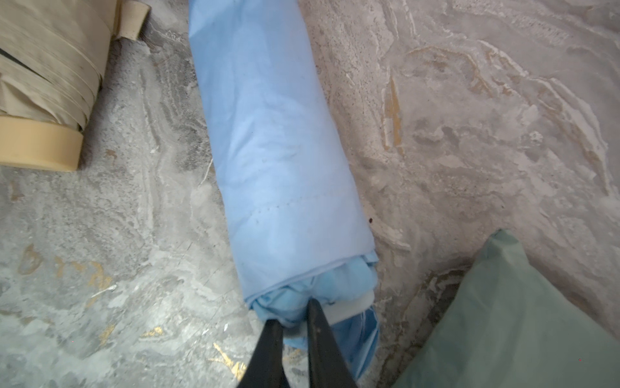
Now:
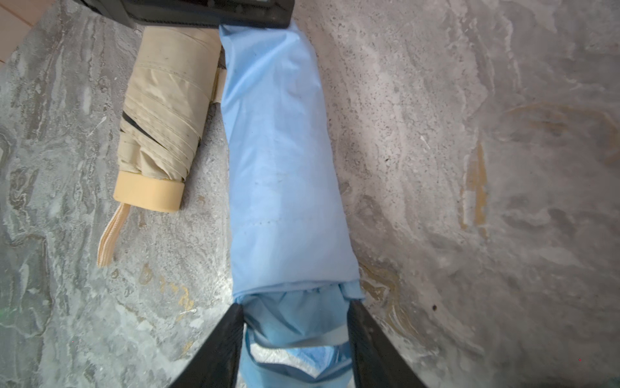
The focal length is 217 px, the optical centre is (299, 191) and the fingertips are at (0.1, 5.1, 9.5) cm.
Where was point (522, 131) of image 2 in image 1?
[419, 68]
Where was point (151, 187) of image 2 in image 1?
[27, 129]
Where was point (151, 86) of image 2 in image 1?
out of view
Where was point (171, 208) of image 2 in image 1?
[65, 162]
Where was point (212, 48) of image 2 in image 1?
out of view
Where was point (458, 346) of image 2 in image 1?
[391, 248]
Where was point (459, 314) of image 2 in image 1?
[389, 221]
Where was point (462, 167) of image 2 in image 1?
[381, 99]
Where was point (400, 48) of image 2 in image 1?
out of view
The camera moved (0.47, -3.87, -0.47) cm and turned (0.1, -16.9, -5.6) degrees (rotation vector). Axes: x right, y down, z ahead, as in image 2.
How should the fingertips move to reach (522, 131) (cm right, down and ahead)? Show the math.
Match in image 1: (419, 68)
Lens distortion: small, but non-square pixels can throw off triangulation
Depth ≈ 13.0 cm
Right of the camera ≈ 13.4 cm
Down from the camera ≈ -3.4 cm
Offset = (right, down, depth) - fingertips = (13.4, -3.4, 13.0) - (0.1, 5.1, 9.5) = (13.3, -8.5, 3.5) cm
Would closing now pinch that exact spot? no
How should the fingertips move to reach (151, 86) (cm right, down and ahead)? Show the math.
Match in image 1: out of view, so can't triangulate
Depth ≈ 15.5 cm
Right of the camera ≈ -10.5 cm
Down from the camera ≈ -7.0 cm
Offset = (right, down, depth) - fingertips = (-10.5, -7.0, 15.5) - (0.1, 5.1, 9.5) = (-10.6, -12.1, 6.0) cm
Would closing now pinch that exact spot? no
